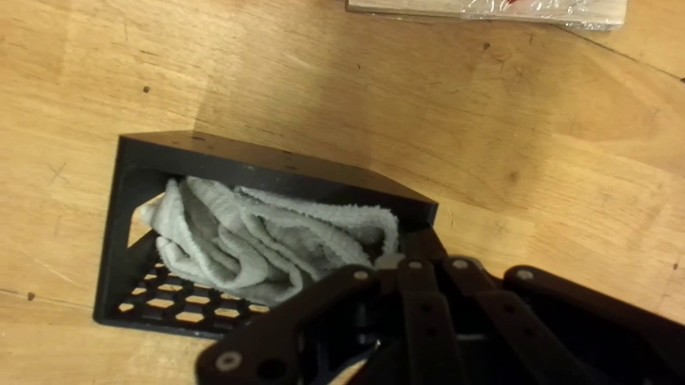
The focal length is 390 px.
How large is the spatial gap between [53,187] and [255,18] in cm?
18.1

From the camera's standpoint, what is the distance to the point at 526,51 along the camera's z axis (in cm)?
30.7

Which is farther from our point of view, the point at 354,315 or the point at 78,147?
the point at 78,147

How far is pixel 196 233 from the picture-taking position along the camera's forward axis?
8.06 inches

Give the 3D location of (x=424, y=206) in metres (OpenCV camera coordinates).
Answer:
(0.036, 0.005, 0.175)

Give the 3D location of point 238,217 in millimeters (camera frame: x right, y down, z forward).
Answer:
(-55, 12, 206)

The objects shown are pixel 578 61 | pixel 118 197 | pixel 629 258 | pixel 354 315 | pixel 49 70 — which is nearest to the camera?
pixel 354 315

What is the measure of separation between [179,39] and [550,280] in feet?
0.864

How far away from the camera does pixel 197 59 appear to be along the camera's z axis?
0.270 metres

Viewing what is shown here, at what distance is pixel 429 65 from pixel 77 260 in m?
0.294

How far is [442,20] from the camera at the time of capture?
29.2 centimetres

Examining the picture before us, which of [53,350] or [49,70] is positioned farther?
[53,350]

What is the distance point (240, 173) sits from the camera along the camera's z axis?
16.7 centimetres

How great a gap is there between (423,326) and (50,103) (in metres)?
0.287

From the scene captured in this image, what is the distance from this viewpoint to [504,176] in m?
0.323

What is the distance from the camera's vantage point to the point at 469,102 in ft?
1.007

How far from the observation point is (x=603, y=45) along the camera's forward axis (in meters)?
0.316

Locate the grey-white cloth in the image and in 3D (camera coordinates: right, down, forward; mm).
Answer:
[252,235], at (-48, 22, 207)
